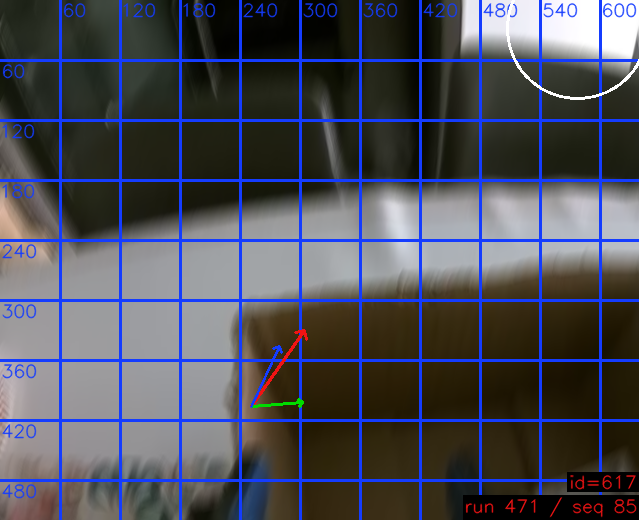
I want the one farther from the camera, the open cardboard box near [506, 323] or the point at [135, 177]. the point at [135, 177]
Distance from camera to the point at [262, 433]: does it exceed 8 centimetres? yes
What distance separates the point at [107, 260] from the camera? 49.7 centimetres
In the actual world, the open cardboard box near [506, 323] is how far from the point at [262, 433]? 13.7 centimetres
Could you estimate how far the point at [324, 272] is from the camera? 42.5 centimetres
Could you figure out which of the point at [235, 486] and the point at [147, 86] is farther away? the point at [147, 86]
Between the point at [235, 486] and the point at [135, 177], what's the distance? 52.9 centimetres
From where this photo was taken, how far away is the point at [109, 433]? 33.0 centimetres
